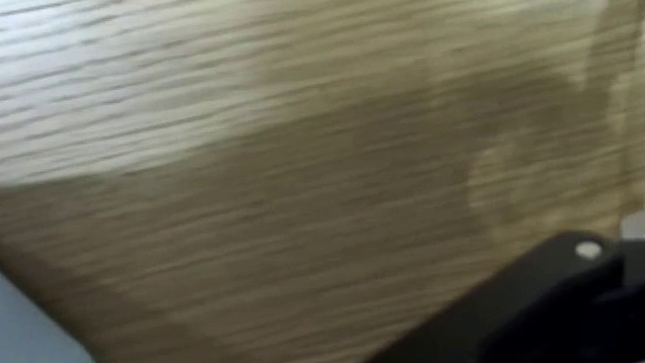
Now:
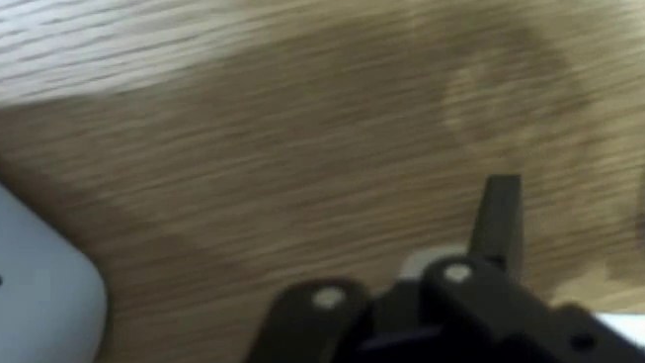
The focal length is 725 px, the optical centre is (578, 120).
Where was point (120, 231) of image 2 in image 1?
[123, 319]
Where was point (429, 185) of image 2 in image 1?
[452, 270]
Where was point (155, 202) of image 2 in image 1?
[161, 288]
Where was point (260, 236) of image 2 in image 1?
[270, 325]
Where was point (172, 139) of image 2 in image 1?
[182, 222]
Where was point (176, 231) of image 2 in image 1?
[181, 319]
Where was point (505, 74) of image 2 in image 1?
[535, 154]
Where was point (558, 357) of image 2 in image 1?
on the gripper
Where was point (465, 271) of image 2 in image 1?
on the gripper
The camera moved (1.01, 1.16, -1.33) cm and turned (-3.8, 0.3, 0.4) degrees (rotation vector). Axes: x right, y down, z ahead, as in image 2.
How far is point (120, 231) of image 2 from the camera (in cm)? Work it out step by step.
Match in image 1: (123, 319)
Lens distortion: small
Without the rotation = (123, 319) rotated by (3.8, -0.3, -0.4) degrees = (126, 272)
Shift in y = 272 - 231 = 41 px
Pixels from centre = 272 - 120 = 152 px
Depth = (focal length · move down - pixels from centre · move ahead) / shift = (725 · 1.16 - 152 · (-1.33)) / 41 = (841 - (-202.16)) / 41 = 1043.16 / 41 = 25.4 cm
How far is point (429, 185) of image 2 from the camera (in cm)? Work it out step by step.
Match in image 1: (452, 270)
Lens distortion: small
Without the rotation = (452, 270) rotated by (3.8, -0.3, -0.4) degrees = (450, 221)
Shift in y = 221 - 185 = 36 px
Pixels from centre = 221 - 120 = 101 px
Depth = (focal length · move down - pixels from centre · move ahead) / shift = (725 · 1.16 - 101 · (-1.33)) / 36 = (841 - (-134.33)) / 36 = 975.33 / 36 = 27.1 cm
